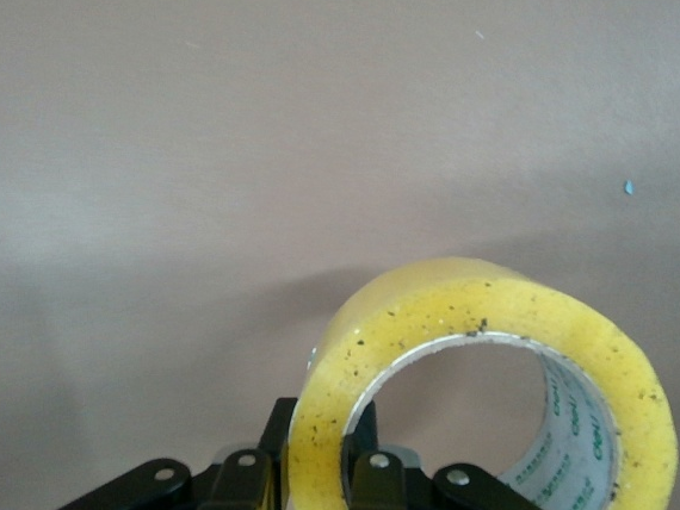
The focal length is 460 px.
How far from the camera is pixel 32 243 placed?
0.865 feet

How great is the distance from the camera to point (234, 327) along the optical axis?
10.52 inches

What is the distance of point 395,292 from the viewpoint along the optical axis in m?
0.128

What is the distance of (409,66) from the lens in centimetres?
25.2

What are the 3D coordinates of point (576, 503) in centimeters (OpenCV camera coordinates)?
(7.2, 7.6, 13.6)

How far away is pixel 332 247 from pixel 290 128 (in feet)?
0.227

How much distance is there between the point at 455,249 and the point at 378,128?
0.263 ft

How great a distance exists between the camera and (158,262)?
0.264 meters

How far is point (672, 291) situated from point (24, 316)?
0.377 m

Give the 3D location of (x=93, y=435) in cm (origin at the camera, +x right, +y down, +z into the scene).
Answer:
(-14.7, 10.8, 27.5)

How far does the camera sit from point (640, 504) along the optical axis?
123 mm

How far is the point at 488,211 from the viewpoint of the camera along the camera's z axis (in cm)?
26.0

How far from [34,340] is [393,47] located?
263 mm

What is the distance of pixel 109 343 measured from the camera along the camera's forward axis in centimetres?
26.9

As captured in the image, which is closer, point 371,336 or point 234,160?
point 371,336

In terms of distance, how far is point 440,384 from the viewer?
0.882 ft

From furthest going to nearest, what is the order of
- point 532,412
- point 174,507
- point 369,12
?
point 532,412 → point 369,12 → point 174,507

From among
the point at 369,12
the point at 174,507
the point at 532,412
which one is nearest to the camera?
the point at 174,507

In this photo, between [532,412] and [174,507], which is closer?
[174,507]

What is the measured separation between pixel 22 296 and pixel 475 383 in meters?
0.267

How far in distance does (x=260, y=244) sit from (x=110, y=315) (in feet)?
0.316

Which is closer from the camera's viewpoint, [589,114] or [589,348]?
[589,348]

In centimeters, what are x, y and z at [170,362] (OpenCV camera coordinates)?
(-9.9, 6.3, 27.0)
